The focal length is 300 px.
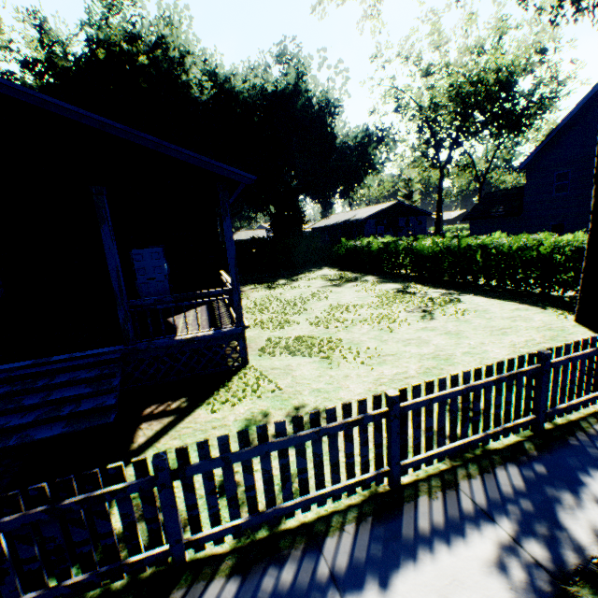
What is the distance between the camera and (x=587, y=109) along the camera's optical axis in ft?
62.9

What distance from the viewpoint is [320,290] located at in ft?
56.9

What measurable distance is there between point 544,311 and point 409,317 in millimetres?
4343

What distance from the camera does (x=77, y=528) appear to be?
8.75ft

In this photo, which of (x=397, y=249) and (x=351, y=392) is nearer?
(x=351, y=392)

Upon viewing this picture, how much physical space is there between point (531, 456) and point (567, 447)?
58 cm

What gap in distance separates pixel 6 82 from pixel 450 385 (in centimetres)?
827

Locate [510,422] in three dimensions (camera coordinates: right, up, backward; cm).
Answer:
(304, -178, -430)

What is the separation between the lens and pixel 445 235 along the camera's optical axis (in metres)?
38.5

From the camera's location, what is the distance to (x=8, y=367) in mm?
6000

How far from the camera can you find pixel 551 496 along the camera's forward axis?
131 inches

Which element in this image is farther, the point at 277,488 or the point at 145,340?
the point at 145,340

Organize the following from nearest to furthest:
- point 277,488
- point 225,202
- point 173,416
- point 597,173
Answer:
point 277,488, point 173,416, point 225,202, point 597,173

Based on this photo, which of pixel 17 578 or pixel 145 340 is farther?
pixel 145 340

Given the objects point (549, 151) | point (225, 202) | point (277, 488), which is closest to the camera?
point (277, 488)

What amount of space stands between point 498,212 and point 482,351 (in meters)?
24.0

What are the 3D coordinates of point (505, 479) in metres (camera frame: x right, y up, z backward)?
(2.48, -2.18, -3.60)

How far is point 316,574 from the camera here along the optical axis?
277 cm

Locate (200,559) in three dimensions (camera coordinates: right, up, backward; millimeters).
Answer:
(-984, -2597, -2984)

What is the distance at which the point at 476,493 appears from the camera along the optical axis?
3449 millimetres

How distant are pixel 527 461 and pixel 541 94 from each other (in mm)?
46931

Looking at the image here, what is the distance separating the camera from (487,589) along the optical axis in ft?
8.37

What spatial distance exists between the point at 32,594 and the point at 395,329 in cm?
895
